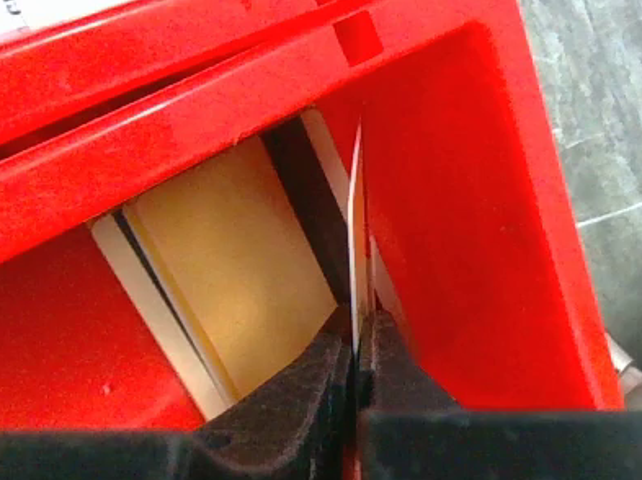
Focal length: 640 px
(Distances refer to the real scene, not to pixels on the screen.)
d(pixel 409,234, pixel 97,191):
10.0 centimeters
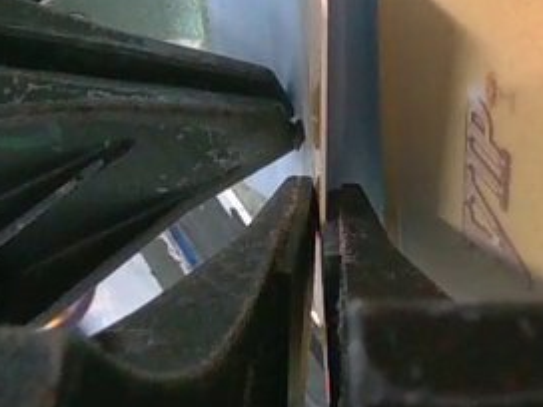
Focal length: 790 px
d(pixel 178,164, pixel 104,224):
2.2 centimeters
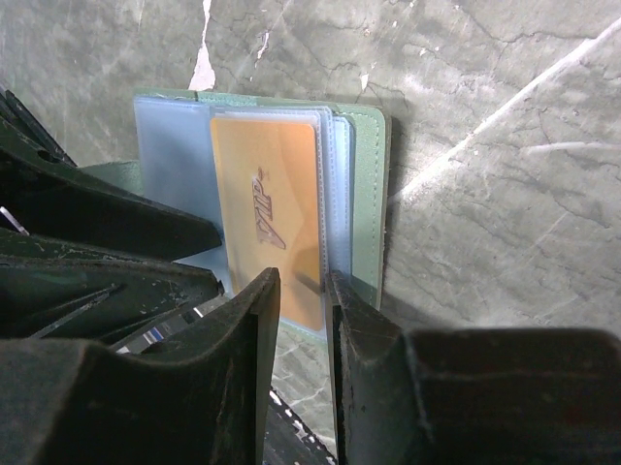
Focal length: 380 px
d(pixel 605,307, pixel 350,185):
8.0 centimeters
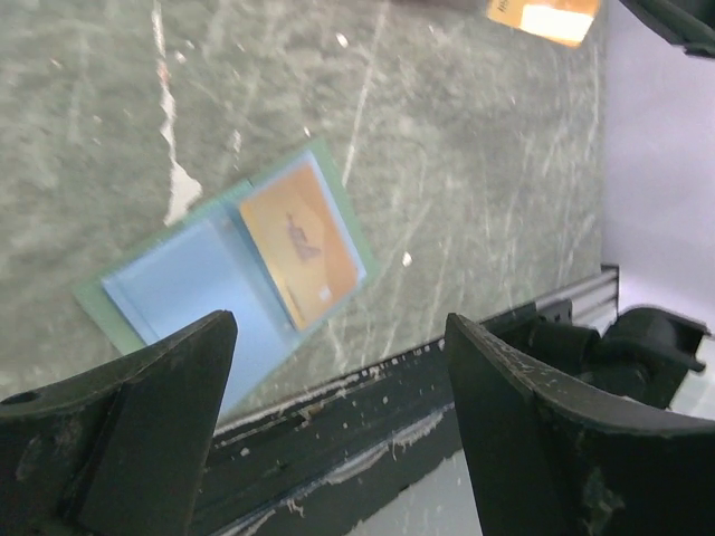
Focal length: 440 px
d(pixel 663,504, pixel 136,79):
23.6 centimeters
